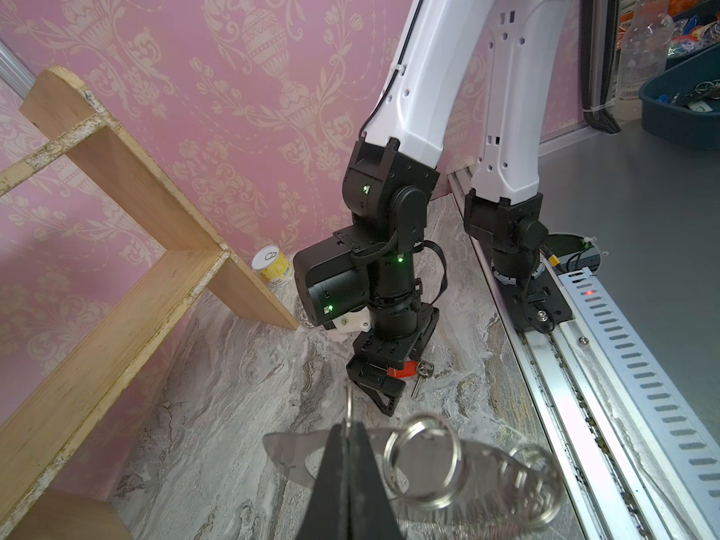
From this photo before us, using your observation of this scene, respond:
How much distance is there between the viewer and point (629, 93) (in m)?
0.563

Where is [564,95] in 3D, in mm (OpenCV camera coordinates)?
(402, -322, 607)

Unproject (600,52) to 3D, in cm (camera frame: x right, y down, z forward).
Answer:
(41.8, -35.6, 53.8)

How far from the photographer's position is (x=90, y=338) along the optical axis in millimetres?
465

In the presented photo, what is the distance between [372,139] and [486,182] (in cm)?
16.6

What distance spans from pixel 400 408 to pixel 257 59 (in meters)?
0.626

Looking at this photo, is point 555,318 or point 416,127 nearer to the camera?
point 416,127

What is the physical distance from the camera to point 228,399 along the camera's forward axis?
562mm

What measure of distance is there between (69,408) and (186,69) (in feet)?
1.867

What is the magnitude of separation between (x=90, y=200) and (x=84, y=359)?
39.7cm

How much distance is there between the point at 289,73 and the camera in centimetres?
58.2

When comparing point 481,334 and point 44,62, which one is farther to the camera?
point 44,62

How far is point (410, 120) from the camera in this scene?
24.3 cm

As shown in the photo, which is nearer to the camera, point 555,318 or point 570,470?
point 570,470

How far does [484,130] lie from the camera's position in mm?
340

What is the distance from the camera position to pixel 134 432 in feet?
1.986

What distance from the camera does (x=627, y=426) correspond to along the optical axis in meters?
0.319

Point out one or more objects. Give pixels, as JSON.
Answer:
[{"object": "keyring", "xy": [423, 461]}]
